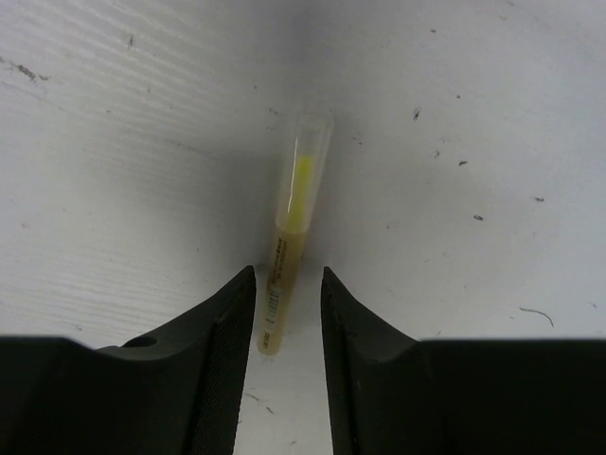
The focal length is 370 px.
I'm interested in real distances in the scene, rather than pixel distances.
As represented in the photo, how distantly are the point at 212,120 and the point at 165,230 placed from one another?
47mm

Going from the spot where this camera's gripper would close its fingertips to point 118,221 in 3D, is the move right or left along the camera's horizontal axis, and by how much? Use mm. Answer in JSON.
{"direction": "left", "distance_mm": 59}

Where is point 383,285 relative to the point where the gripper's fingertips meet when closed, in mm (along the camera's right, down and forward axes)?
(41, 6, 12)

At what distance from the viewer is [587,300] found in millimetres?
177

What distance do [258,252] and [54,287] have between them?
0.086 meters

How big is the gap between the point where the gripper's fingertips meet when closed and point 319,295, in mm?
22

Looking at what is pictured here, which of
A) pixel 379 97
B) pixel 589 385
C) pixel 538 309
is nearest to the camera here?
pixel 589 385

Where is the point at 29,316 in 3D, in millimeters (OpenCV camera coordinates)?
(-120, 36, 161)

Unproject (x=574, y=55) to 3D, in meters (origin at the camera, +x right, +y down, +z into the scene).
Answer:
(0.076, -0.050, 0.103)

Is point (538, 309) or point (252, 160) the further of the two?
point (538, 309)

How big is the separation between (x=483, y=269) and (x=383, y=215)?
0.057m

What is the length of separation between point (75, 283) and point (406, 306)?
0.470 feet

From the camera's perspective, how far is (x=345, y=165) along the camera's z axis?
122 mm

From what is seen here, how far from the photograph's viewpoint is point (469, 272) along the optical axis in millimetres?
159

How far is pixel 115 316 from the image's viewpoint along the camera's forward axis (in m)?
0.164

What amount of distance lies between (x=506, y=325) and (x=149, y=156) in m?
0.182

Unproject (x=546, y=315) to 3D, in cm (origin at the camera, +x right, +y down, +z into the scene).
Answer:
(12.1, 4.1, 18.3)

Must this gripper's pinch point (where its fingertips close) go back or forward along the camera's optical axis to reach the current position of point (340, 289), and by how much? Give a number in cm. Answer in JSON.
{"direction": "back", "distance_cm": 3.1}

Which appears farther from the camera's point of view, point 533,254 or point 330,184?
point 533,254

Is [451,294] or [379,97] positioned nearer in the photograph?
[379,97]

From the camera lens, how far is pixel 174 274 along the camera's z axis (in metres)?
0.150

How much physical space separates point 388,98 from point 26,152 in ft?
0.364

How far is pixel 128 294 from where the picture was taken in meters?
0.156

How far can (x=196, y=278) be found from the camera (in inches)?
5.98

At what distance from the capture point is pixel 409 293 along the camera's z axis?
165mm

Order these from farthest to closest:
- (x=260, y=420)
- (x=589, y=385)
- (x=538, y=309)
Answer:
(x=260, y=420) > (x=538, y=309) > (x=589, y=385)

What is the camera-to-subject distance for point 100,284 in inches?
5.95
